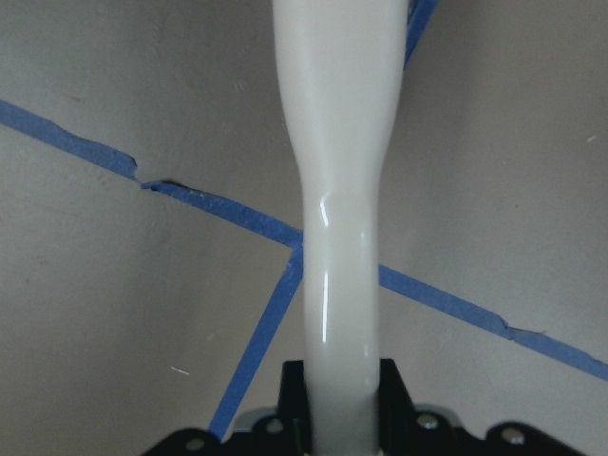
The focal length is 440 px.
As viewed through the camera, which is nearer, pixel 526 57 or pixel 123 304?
pixel 526 57

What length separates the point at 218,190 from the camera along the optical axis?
7.84 inches

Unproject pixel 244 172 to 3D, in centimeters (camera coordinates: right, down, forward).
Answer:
(-2.9, -2.4, 19.7)

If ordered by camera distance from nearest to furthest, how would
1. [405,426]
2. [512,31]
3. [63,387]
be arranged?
1. [405,426]
2. [512,31]
3. [63,387]

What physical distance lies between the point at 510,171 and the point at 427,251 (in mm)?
52

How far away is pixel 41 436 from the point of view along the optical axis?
239mm

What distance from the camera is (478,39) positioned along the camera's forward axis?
180 millimetres

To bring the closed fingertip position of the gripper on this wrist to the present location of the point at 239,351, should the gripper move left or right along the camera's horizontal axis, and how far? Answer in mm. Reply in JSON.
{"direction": "left", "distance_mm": 47}

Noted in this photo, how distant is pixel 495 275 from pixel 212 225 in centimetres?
13.8

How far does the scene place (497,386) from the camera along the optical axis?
232mm

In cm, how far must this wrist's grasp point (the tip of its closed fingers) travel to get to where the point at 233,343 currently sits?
8.0

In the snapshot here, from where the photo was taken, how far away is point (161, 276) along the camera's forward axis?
212 mm

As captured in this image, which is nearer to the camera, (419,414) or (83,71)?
(419,414)

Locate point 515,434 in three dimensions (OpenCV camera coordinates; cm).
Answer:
(4.9, 5.0, 10.4)

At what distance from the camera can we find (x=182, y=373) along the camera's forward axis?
8.97 inches

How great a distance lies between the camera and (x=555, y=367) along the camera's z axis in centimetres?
22.9

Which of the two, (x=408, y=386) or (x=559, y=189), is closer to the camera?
(x=559, y=189)

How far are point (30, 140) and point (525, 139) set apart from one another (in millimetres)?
218

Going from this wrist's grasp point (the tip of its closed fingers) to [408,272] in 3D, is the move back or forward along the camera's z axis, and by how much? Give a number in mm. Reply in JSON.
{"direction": "forward", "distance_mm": 52}

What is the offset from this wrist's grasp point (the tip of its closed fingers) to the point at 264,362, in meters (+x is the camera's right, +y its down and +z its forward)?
(-0.034, 0.011, 0.067)

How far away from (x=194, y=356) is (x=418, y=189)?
13.9cm

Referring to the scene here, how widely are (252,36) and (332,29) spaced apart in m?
0.067

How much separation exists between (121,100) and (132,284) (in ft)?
0.283

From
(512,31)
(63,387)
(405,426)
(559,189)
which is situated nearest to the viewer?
(405,426)

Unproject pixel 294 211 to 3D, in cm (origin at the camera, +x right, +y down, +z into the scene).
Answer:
(-0.7, -0.6, 20.2)

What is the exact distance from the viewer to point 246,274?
212 mm

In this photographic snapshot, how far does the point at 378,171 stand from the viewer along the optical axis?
137 millimetres
